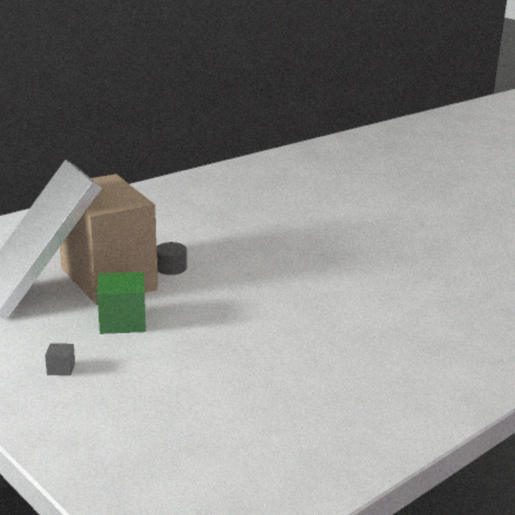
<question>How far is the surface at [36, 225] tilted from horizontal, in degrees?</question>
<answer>49</answer>
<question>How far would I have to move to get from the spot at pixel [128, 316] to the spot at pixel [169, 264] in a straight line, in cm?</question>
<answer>12.6</answer>
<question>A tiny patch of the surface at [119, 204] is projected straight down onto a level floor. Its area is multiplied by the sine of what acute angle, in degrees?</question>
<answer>89</answer>
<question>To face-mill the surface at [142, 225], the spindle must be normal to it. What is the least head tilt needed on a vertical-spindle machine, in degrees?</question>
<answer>90</answer>
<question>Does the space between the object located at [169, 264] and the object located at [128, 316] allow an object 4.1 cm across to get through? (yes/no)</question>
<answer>Yes</answer>
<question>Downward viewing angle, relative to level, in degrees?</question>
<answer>26</answer>
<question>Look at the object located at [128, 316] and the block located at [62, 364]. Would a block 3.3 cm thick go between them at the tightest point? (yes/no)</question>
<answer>Yes</answer>
